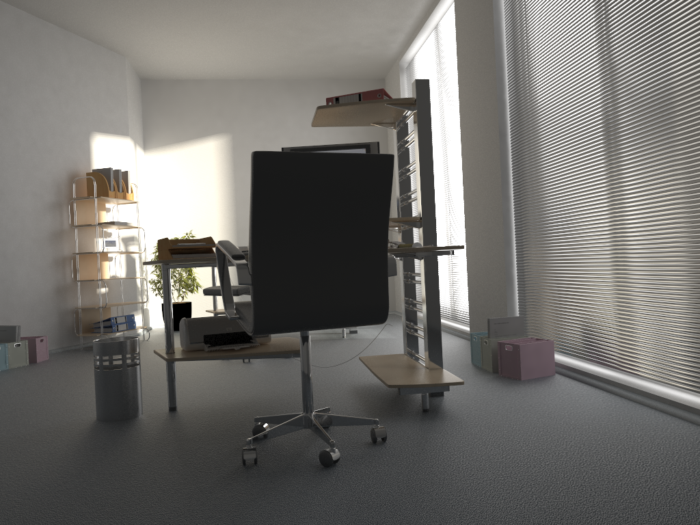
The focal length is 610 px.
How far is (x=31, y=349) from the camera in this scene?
15.8ft

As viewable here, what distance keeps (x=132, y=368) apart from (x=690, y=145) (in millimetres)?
2599

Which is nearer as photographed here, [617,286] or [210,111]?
[617,286]

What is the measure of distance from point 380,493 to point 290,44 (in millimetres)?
5491

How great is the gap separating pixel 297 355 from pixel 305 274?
0.94 m

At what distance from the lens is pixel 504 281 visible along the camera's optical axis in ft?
13.7

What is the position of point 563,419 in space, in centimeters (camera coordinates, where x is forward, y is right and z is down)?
(247, 87, 64)

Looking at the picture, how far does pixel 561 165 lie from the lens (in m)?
3.45

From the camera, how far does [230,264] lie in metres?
2.86

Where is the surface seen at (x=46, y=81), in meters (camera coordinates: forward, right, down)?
(5.47, -2.73, -1.64)

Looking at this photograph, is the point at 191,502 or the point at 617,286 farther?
the point at 617,286

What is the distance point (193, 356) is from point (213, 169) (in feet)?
16.2

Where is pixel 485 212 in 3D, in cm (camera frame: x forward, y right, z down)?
(447, 100, -37)

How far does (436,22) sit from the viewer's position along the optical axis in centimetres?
579

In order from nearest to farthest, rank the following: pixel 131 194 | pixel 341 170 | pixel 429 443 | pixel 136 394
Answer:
pixel 341 170 → pixel 429 443 → pixel 136 394 → pixel 131 194

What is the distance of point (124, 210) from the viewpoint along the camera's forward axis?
6.38 meters

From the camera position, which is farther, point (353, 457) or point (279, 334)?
point (279, 334)

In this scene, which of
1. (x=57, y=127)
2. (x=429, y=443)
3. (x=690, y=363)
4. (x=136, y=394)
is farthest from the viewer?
(x=57, y=127)

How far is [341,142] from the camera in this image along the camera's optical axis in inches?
300

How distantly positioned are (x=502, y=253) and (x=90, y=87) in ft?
14.3

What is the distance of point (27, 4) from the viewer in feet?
16.8

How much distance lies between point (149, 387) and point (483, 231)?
2.57m

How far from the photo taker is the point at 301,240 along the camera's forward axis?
2012mm
